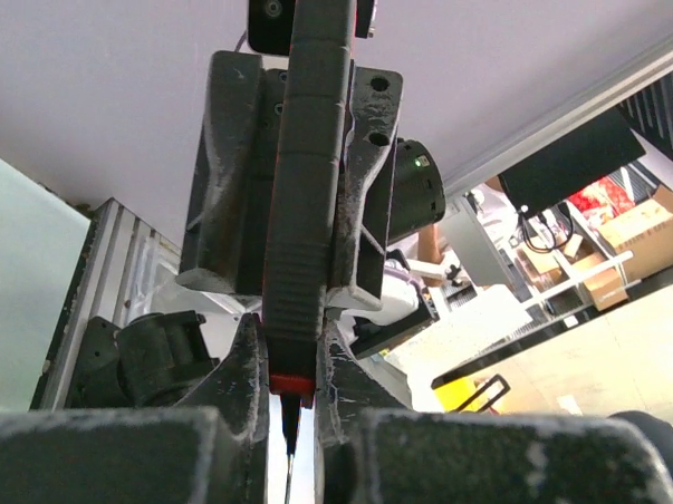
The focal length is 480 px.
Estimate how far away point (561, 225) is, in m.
4.127
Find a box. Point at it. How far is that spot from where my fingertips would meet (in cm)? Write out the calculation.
Where the fingertips would meet: pixel (295, 325), depth ≈ 14.9 cm
Box: pixel (646, 231), depth ≈ 373.2 cm
Ahead = object depth − fingertip depth = 373.2 − 14.9 = 358.3 cm
Right of the fingertips ≈ 269.7 cm
Down from the fingertips ≈ -31.0 cm
Straight-line distance = √(ahead² + right² + down²) = √(358.3² + 269.7² + (-31.0)²) = 449.5 cm
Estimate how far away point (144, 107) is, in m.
0.598
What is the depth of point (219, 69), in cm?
20.5
